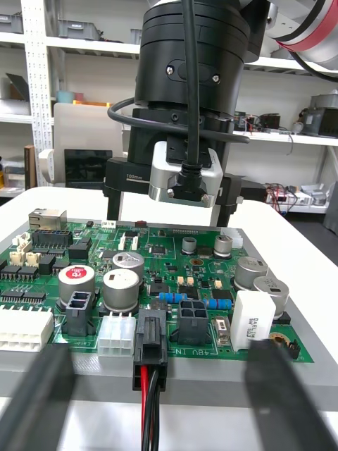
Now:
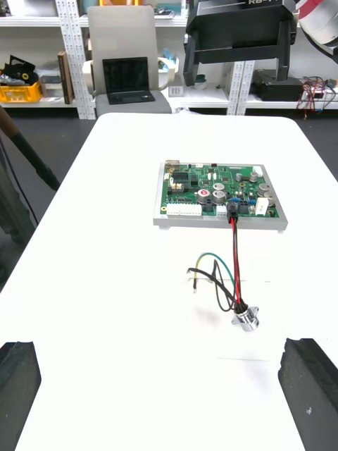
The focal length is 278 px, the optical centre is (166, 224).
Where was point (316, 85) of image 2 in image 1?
[278, 190]
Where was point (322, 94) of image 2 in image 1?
[285, 198]
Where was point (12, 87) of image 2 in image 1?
out of view
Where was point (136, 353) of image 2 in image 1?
out of view
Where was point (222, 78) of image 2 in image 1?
hidden
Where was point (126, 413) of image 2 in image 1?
out of view
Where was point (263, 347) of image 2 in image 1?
out of view
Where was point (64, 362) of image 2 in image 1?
out of view
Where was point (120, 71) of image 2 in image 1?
[82, 161]
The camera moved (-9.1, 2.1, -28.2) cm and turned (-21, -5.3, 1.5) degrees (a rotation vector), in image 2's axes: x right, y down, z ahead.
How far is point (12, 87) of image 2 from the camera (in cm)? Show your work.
In image 1: out of view, so can't triangulate
Estimated depth ~ 238.2 cm
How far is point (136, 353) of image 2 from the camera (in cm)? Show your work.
In image 1: out of view, so can't triangulate
Estimated depth ~ 41.5 cm
